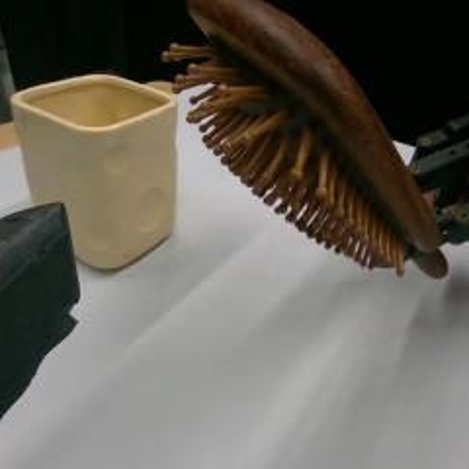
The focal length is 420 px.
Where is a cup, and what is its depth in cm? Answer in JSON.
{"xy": [120, 206], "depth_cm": 26.5}
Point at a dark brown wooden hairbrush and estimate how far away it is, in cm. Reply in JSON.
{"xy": [282, 114], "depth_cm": 15.9}
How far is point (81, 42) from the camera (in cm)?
199.7
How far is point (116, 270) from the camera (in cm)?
30.1
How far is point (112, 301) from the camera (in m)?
0.28
